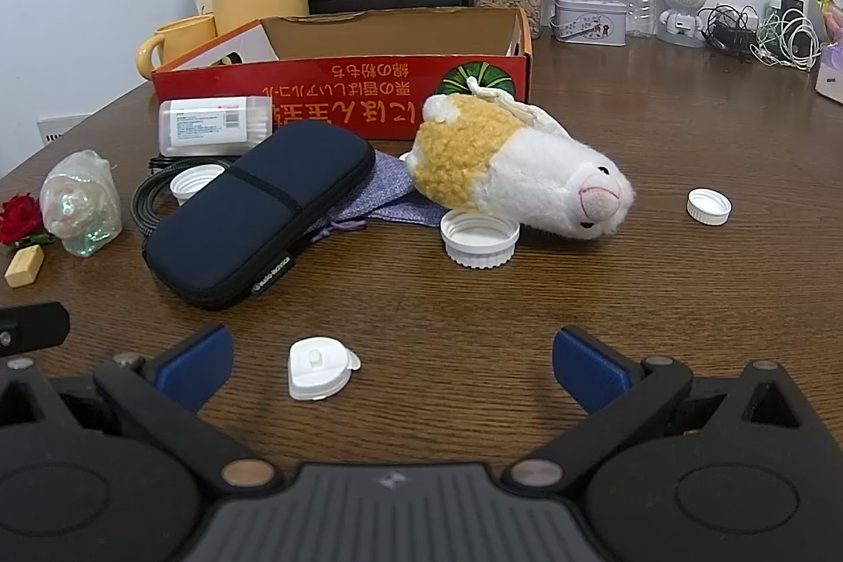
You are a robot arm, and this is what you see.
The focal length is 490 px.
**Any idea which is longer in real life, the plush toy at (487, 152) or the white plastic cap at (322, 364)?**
The plush toy.

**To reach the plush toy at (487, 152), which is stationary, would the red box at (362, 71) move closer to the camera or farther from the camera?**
Closer.

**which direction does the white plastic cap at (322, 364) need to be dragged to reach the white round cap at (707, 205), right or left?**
Right.

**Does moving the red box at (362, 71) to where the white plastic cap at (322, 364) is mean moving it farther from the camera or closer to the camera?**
Closer.

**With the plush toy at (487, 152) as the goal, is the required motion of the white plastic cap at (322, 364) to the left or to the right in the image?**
Right.

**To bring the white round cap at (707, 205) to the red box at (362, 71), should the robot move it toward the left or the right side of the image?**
Left.

